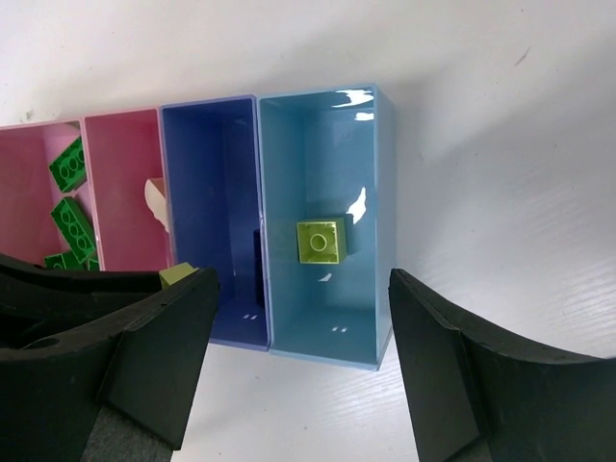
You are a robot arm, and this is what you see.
- How much lateral travel brings the tool tip in line with the narrow pink bin @ (122,140)? Reply in plain English.
- Should be 15.6cm to the left.
- How far forward is the blue bin @ (328,159), measured from the fingertips along where the gripper points? Reply in plain English.
- 14.5cm in the pointing direction.
- How far ahead of your fingertips is the narrow pink bin @ (122,140), counting only the way the gripper faces? Reply in plain English.
- Estimated 17.4cm.
